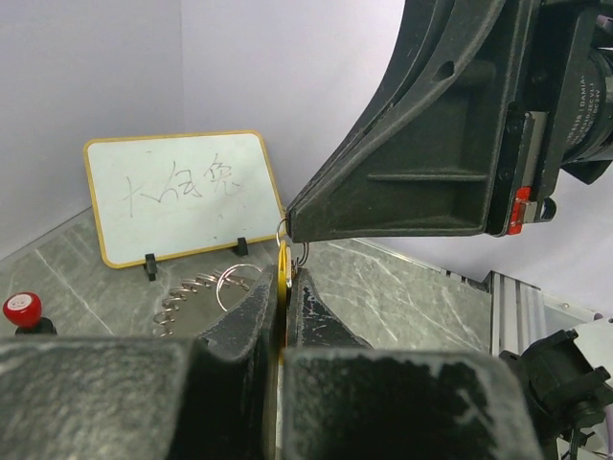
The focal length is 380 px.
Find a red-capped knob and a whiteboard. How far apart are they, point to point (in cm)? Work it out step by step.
Red-capped knob: pixel (22, 309), depth: about 42.2 cm
Whiteboard: pixel (179, 195), depth: about 61.9 cm
Gap in the image plane: about 18.6 cm
Depth gap = 61.9 - 42.2 = 19.7 cm
Straight-line distance = sqrt(gap in the image plane^2 + depth gap^2) = sqrt(18.6^2 + 19.7^2) = 27.1 cm
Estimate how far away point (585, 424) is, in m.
0.394
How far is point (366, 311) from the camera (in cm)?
59.9
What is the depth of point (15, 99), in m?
0.503
